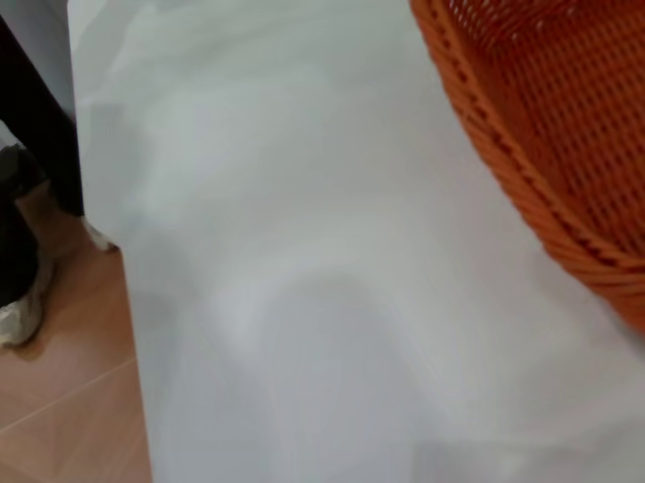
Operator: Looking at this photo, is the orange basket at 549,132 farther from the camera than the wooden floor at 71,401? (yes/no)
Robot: No
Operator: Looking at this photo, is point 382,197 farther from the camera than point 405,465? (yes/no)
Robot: Yes
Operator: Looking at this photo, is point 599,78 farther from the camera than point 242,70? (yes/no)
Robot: No
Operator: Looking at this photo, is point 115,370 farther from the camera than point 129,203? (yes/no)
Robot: Yes
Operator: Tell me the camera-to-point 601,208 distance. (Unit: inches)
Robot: Around 13.5 in
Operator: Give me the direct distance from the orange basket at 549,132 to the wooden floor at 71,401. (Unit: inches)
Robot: Around 47.0 in
